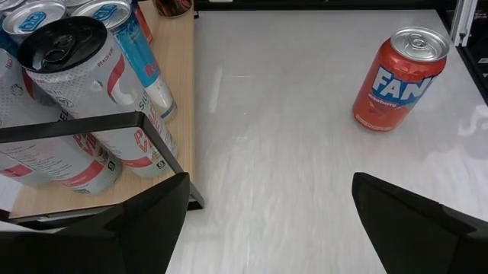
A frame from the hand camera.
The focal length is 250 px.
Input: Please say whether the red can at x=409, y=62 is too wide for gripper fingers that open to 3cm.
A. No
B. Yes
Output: B.
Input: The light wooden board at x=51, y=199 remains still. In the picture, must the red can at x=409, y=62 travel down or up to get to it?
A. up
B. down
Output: B.
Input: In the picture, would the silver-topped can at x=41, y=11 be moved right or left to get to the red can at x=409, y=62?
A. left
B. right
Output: B.
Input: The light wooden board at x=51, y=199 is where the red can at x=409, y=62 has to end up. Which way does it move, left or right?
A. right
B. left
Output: B.
